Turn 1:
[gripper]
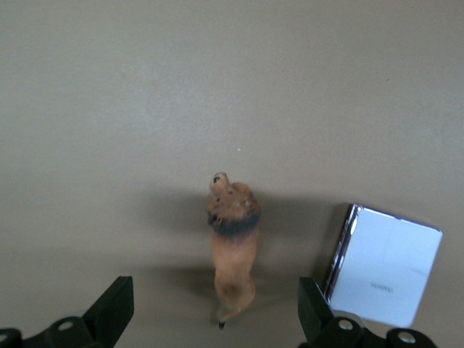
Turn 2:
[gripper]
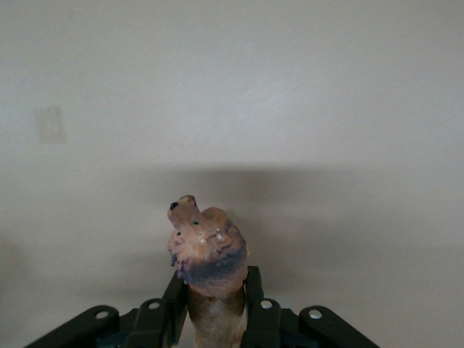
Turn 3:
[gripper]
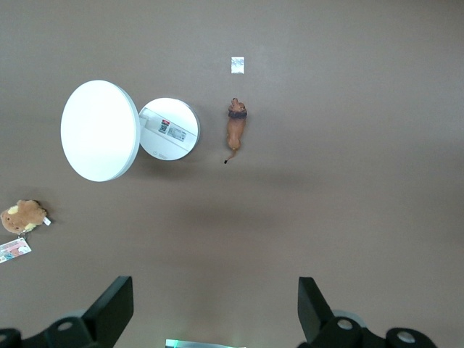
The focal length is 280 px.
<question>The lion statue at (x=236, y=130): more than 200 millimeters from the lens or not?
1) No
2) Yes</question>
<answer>2)</answer>
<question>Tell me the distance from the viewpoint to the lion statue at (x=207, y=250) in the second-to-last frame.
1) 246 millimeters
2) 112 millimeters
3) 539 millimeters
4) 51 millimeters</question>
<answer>2)</answer>
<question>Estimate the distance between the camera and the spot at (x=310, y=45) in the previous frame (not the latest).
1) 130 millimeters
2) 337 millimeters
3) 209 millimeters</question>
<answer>3)</answer>
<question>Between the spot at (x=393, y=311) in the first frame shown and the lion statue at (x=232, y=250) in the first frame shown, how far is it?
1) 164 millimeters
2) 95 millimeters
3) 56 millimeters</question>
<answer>1)</answer>
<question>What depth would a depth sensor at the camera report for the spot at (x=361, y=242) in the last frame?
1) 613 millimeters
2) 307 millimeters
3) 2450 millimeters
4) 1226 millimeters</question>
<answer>1)</answer>
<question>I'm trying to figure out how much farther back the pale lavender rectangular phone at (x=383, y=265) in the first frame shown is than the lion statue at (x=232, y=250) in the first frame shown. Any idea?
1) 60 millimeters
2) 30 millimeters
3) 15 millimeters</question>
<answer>1)</answer>
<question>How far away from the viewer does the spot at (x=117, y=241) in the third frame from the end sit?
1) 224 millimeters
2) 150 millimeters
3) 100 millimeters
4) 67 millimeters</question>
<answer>1)</answer>
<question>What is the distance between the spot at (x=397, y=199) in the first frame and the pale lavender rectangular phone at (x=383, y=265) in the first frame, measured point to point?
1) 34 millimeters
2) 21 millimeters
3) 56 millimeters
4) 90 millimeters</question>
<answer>3)</answer>
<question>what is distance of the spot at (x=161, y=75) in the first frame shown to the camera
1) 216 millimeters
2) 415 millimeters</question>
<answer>1)</answer>
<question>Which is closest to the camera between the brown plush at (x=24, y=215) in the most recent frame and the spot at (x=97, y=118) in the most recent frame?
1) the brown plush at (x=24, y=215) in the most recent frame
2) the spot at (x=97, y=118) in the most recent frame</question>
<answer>2)</answer>
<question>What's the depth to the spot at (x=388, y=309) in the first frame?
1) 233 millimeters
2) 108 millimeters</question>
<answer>1)</answer>
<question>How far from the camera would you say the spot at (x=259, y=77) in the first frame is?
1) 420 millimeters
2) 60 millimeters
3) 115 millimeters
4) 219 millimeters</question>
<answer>4)</answer>
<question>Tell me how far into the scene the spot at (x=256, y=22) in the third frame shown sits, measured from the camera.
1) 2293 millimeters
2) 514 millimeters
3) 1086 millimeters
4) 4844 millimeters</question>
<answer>2)</answer>
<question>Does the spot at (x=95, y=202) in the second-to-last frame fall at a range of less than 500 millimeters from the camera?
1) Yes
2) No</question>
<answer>1)</answer>
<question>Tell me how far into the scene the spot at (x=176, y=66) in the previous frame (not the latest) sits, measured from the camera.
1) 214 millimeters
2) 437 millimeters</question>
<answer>1)</answer>
